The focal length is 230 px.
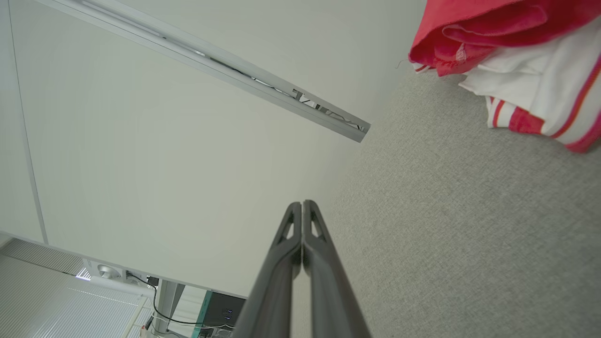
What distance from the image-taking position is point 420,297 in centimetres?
18.8

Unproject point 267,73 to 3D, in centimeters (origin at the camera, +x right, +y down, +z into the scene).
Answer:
(-8.9, -31.7, 64.7)

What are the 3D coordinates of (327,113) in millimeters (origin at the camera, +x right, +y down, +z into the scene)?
(86, -227, 712)

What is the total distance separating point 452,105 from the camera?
0.23 m

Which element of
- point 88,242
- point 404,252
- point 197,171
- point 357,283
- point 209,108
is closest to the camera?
point 404,252

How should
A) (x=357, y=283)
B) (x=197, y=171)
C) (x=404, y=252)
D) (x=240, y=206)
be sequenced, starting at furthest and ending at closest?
(x=240, y=206) > (x=197, y=171) > (x=357, y=283) > (x=404, y=252)

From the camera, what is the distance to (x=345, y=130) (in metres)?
0.73

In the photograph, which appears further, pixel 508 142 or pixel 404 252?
pixel 404 252

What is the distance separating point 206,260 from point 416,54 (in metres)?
1.10

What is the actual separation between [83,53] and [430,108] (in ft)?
2.83

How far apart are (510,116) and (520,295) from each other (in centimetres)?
12.0

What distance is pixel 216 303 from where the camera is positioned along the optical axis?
1955 millimetres

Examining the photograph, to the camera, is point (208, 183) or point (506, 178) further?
point (208, 183)

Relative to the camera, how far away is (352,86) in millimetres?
662

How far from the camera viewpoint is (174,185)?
844 millimetres

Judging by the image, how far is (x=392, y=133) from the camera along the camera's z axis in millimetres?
330

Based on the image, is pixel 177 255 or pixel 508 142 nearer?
pixel 508 142

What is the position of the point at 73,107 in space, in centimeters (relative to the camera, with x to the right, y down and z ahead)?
(-69.7, -24.6, 69.0)

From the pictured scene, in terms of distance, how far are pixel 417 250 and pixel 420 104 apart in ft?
0.61

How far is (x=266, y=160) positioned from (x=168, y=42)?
16.42 inches

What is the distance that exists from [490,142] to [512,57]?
61 millimetres

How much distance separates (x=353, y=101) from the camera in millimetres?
687

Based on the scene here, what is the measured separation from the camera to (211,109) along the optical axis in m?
0.70
